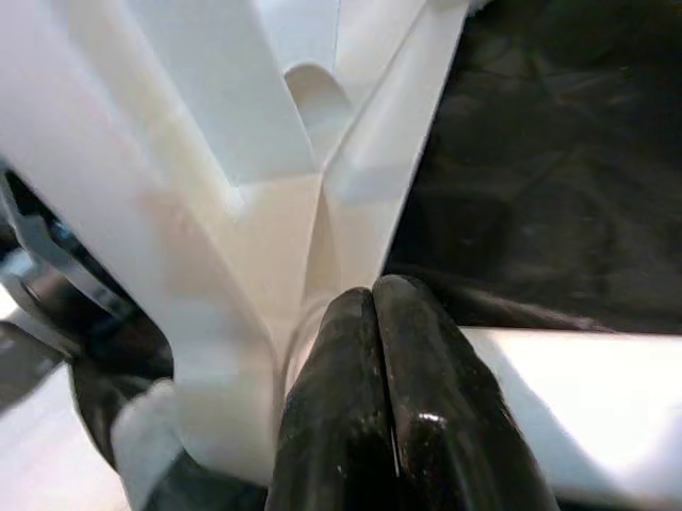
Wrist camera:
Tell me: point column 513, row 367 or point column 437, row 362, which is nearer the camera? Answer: point column 437, row 362
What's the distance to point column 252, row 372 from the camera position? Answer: 9.3 cm
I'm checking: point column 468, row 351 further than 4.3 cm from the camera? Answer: yes
